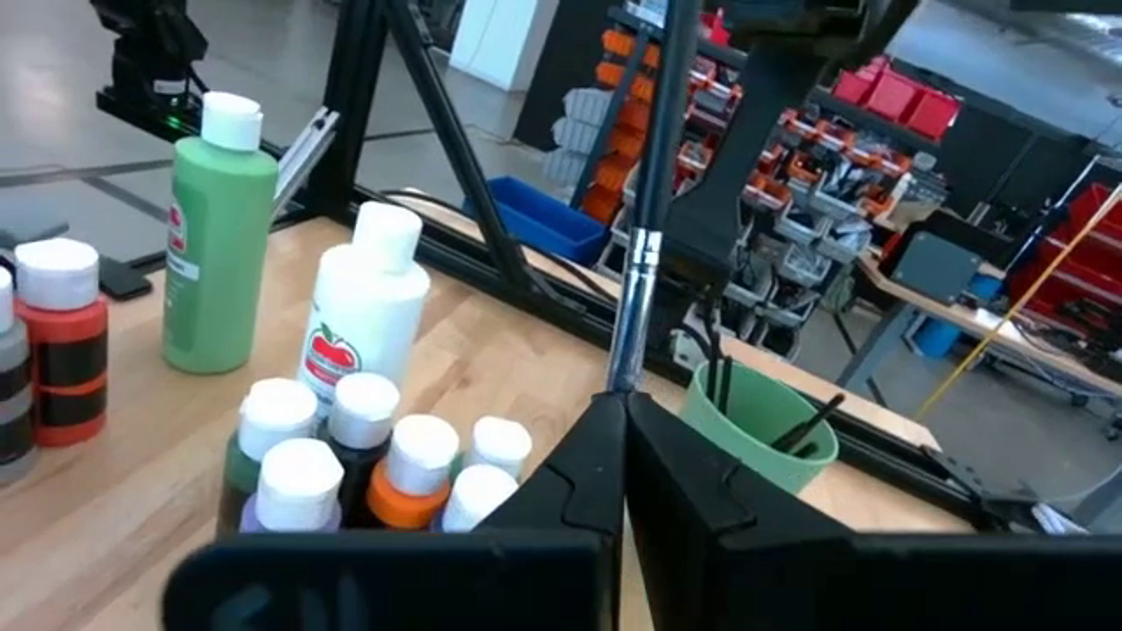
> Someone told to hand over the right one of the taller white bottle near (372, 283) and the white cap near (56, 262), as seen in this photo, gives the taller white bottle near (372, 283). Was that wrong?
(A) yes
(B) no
B
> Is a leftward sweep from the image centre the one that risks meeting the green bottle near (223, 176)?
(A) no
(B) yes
B
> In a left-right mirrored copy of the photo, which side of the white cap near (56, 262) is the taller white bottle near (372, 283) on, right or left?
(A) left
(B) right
A
